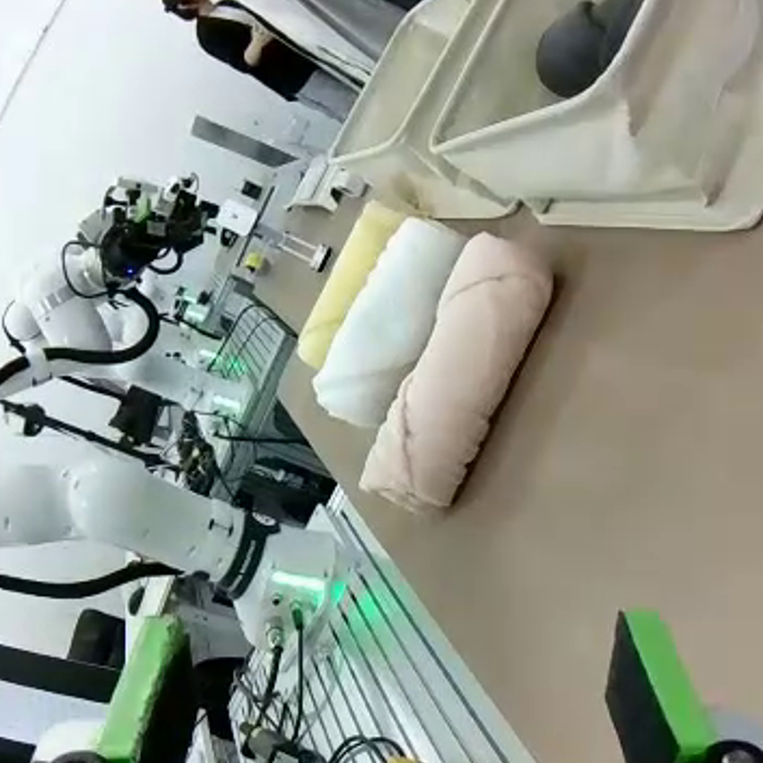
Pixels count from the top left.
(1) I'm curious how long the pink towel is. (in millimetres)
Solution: Probably 214mm.
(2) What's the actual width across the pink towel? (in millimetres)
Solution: It's about 69mm across.
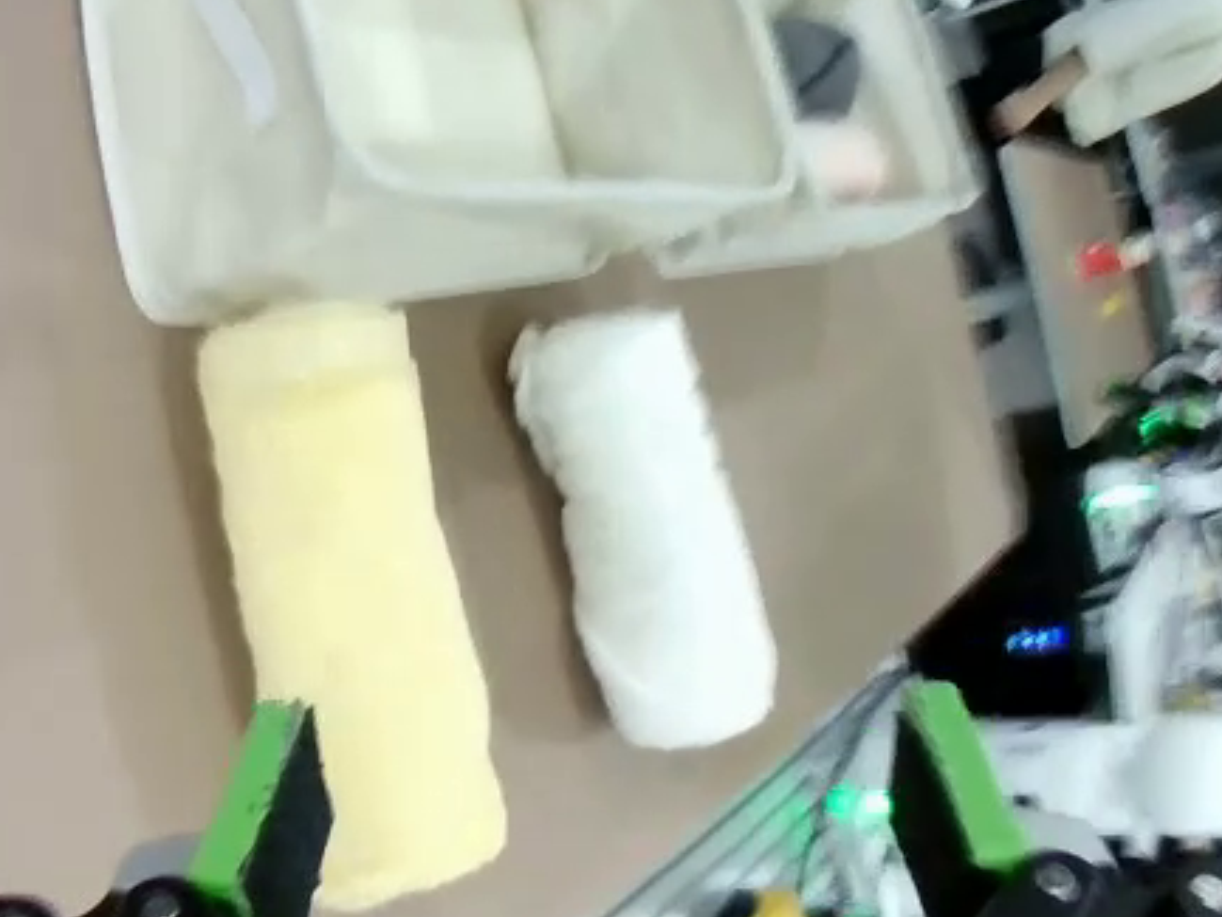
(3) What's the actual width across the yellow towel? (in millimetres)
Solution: It's about 77mm across.
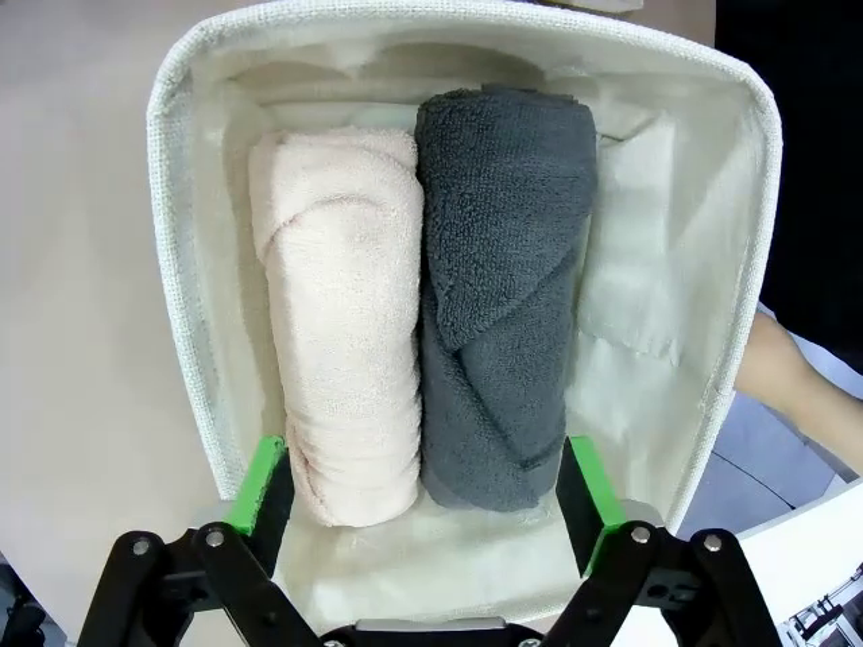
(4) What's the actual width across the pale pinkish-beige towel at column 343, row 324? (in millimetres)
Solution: It's about 60mm across.
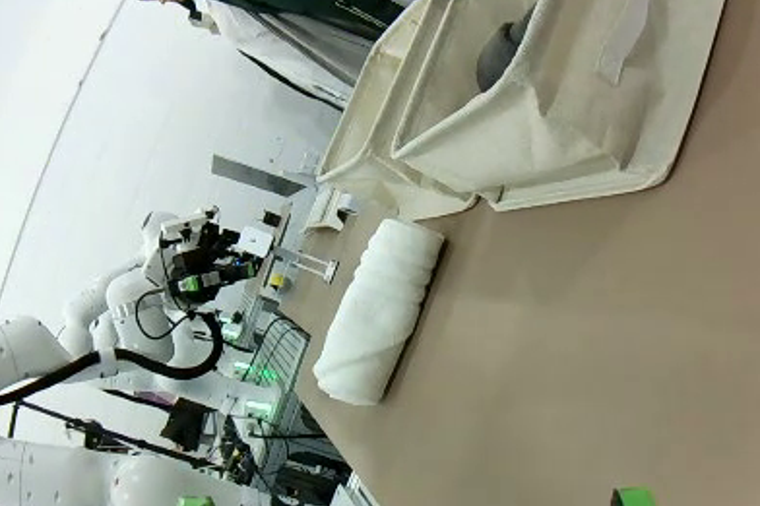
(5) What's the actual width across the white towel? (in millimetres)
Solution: It's about 85mm across.
